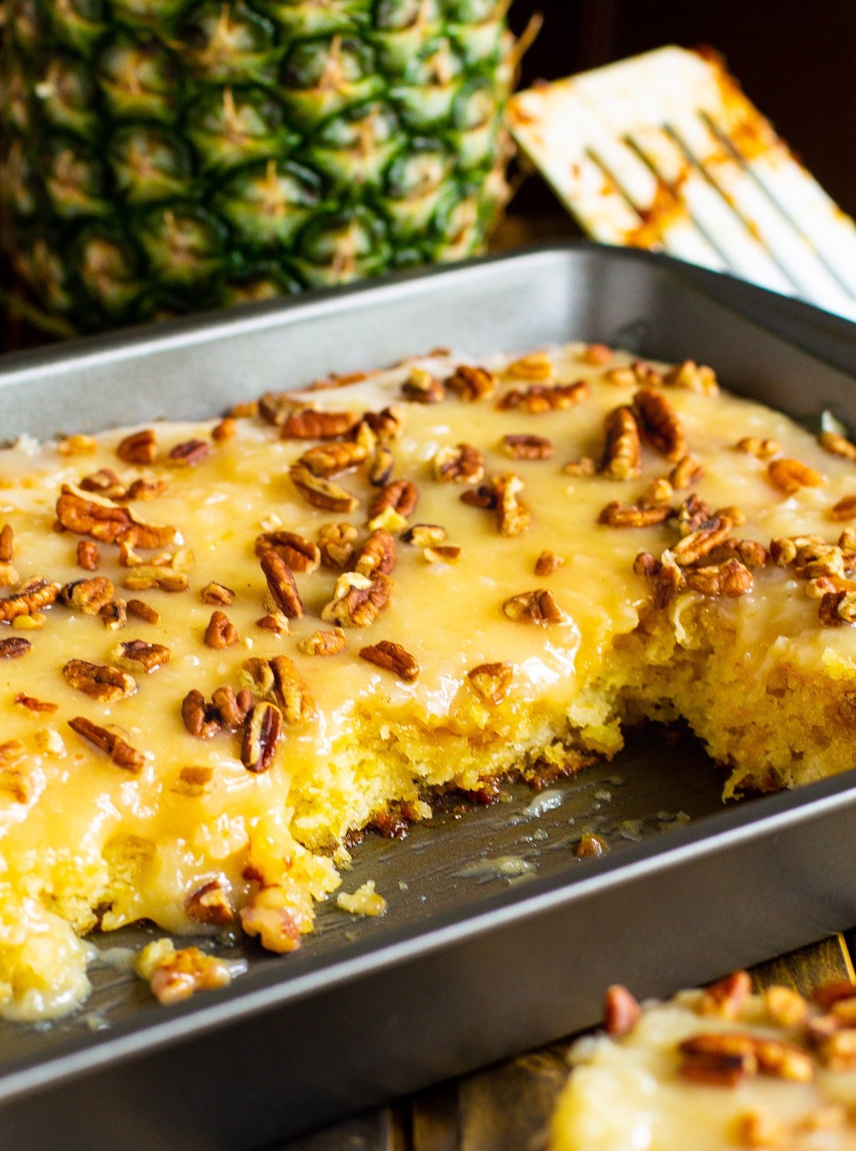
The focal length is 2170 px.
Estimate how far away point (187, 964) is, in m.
0.417
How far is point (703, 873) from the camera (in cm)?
39.9
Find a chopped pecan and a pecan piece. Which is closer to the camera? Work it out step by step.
Chopped pecan: at (108, 520), depth ≈ 49.4 cm
Pecan piece: at (108, 744), depth ≈ 43.1 cm
Comparison: 43.1 < 49.4
Closer: pecan piece
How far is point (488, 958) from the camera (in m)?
0.386
